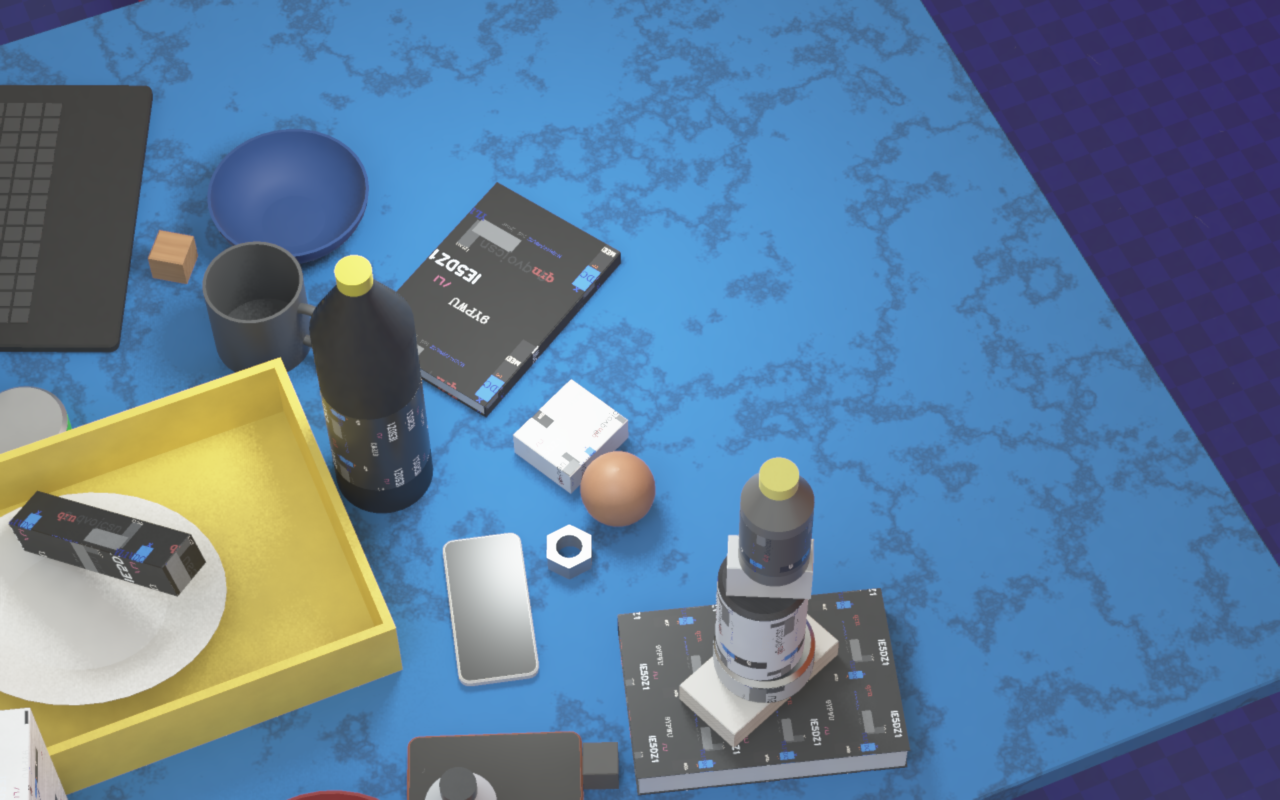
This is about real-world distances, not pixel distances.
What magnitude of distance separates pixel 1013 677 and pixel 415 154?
2.593 ft

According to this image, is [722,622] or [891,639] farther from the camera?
[891,639]

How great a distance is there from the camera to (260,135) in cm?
270.6

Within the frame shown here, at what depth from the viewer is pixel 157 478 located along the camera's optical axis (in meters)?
2.549

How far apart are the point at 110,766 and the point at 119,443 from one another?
310mm

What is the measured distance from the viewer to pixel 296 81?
280.7cm

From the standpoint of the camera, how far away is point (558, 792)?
237.0 centimetres

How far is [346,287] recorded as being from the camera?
7.516ft

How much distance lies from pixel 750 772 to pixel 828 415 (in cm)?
37.8

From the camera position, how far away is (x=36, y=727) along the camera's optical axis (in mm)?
2207

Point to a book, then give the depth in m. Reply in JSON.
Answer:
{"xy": [500, 295], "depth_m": 2.639}

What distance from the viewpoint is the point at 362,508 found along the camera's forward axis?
253.1 centimetres

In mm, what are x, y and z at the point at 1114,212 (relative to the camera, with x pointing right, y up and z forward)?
(618, 244, 3675)

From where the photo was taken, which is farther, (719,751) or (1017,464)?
(1017,464)

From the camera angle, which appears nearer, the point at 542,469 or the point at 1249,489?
the point at 542,469

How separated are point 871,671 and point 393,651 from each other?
1.339 ft

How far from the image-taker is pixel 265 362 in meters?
2.590

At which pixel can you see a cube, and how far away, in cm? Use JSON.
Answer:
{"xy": [173, 257], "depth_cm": 264.6}

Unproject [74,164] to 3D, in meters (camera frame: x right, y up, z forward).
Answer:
(-0.548, 0.228, 2.736)
